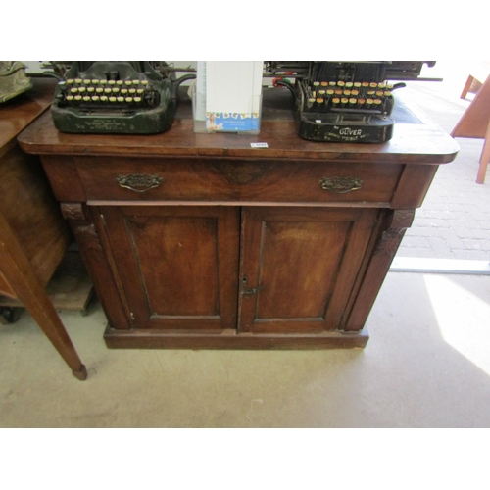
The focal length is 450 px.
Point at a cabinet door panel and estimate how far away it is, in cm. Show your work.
Pixel: (176, 264)
Opposite edges: (108, 207), (235, 319)
Apparent span = √((235 - 108)² + (319 - 207)²) = 169 px
Actual span ≈ 53.2 cm
Distance = focal length × actual span / apparent span = 450 × 53.2 / 169 = 141.7 cm
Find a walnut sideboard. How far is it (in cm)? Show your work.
Pixel: (239, 226)
Opposite edges: (74, 232), (413, 218)
Apparent span = √((413 - 74)² + (232 - 218)²) = 339 px
Actual span ≈ 98.3 cm
Distance = focal length × actual span / apparent span = 450 × 98.3 / 339 = 130.5 cm
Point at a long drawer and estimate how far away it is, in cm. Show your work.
Pixel: (234, 180)
Opposite edges: (78, 174), (396, 183)
Apparent span = √((396 - 78)² + (183 - 174)²) = 318 px
Actual span ≈ 83.3 cm
Distance = focal length × actual span / apparent span = 450 × 83.3 / 318 = 117.9 cm
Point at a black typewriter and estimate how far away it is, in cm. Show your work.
Pixel: (345, 97)
Opposite edges: (276, 83), (433, 62)
Apparent span = √((433 - 276)² + (83 - 62)²) = 158 px
Actual span ≈ 40.1 cm
Distance = focal length × actual span / apparent span = 450 × 40.1 / 158 = 114.2 cm
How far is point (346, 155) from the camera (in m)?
1.097
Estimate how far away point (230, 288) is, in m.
1.472
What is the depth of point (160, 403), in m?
1.506
